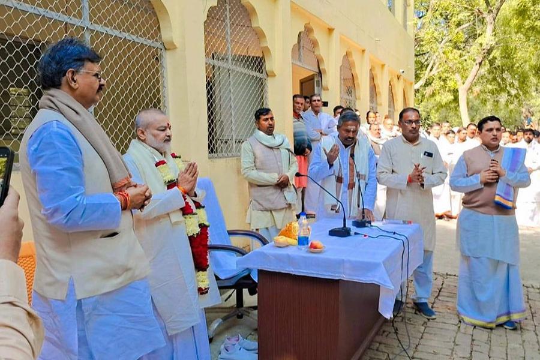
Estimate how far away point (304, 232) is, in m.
3.03
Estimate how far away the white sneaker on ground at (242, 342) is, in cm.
345.9
